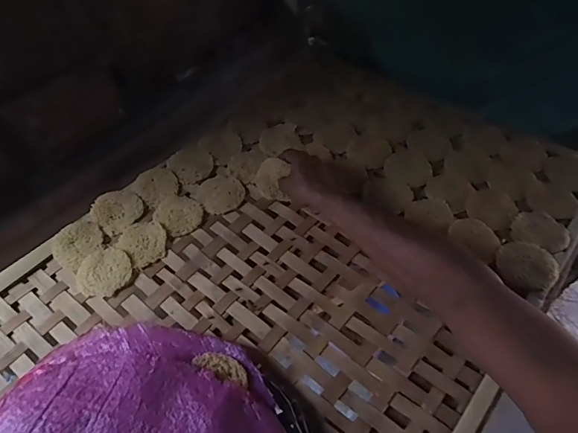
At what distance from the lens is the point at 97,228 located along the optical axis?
655 millimetres

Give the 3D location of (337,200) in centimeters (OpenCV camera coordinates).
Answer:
(6.4, -2.1, 56.2)

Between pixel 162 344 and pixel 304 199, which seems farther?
pixel 304 199

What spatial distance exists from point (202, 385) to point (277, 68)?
92.2cm

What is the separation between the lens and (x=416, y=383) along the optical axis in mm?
507

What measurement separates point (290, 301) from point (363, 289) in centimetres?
10.3

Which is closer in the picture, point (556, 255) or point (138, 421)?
point (138, 421)

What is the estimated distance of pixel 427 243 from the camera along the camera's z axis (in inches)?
18.01

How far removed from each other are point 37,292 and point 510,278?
2.190 ft

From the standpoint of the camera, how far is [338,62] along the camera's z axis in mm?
905

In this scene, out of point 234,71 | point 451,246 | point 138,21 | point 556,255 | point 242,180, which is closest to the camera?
point 451,246

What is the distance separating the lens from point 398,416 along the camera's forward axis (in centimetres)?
48.4

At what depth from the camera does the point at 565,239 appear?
2.000ft

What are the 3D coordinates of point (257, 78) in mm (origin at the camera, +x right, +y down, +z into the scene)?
(-88, -385, 1167)

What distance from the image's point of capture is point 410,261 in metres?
0.458

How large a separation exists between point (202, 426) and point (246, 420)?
0.154 feet

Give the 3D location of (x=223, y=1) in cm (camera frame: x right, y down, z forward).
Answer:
(-16.4, -54.2, 105.4)

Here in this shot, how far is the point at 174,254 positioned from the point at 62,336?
0.593ft

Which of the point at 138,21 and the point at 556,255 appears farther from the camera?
the point at 138,21

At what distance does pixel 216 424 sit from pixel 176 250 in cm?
27.1

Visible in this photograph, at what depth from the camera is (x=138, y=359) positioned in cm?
49.7

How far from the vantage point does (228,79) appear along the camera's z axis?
3.712ft

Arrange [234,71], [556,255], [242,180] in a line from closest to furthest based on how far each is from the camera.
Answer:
[556,255], [242,180], [234,71]
